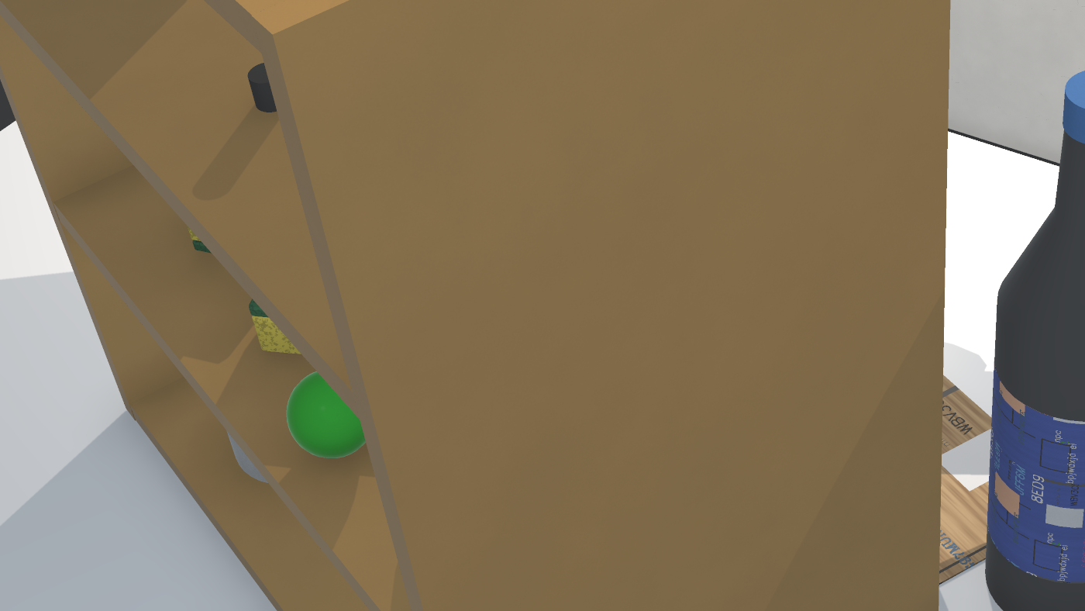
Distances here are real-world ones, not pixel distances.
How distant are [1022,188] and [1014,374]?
1.242ft

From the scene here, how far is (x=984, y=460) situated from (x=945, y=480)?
2.6cm

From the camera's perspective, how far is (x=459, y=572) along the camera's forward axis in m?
0.708

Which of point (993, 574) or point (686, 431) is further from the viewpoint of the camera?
point (993, 574)

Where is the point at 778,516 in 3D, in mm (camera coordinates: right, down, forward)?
(101, 90, 808)

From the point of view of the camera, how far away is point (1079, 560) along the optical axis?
890 mm

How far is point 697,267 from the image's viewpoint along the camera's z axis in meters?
0.695

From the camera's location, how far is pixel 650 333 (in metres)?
0.699

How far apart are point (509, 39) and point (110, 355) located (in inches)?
22.49

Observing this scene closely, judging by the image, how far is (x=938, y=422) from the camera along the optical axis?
84.1cm

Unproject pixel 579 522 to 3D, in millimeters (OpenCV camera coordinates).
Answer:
(14, 85, 733)

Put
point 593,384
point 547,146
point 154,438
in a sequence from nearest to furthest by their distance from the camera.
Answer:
point 547,146 → point 593,384 → point 154,438

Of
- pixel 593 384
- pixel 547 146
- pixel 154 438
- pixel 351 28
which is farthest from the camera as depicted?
pixel 154 438

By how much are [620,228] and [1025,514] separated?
1.067 feet

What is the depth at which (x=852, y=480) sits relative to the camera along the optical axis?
82.7cm

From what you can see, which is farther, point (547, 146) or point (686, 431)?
point (686, 431)

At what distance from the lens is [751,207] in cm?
69.4

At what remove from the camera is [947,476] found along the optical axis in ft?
3.331

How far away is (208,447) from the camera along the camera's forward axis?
3.560 ft

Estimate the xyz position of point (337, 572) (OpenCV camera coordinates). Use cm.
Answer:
(-10.9, 14.2, 100.1)

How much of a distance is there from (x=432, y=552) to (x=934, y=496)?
28.5 cm

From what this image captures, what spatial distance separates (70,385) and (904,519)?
0.547 meters
